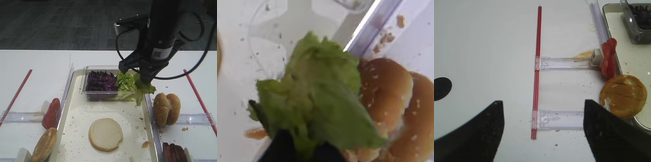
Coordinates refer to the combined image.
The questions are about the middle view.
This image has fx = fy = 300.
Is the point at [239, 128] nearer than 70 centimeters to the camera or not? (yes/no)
yes
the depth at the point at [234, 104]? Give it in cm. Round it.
roughly 27 centimeters
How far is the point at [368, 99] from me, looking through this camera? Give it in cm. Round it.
roughly 20 centimeters
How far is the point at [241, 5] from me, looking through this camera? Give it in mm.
roughly 248 millimeters
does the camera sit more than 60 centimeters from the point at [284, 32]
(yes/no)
no
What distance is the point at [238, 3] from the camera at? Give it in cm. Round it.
roughly 25 centimeters
